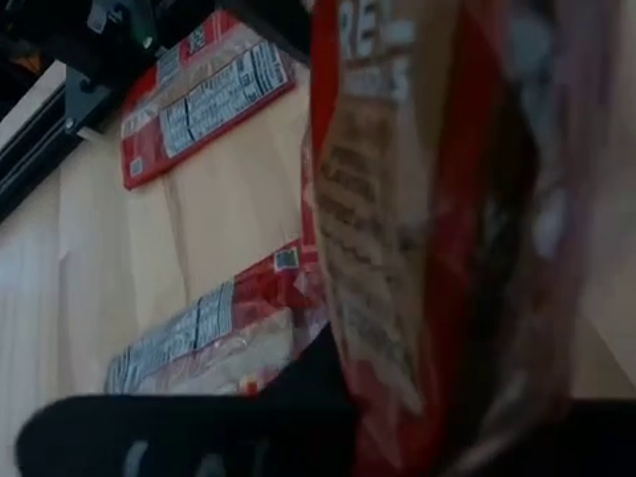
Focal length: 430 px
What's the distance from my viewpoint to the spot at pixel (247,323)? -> Roughly 0.207 m
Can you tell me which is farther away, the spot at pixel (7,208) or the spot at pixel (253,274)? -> The spot at pixel (7,208)
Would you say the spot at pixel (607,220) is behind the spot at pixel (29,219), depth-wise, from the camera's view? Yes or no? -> No
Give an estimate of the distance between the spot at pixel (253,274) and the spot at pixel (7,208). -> Roughly 0.391 m
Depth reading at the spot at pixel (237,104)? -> Roughly 0.289 m
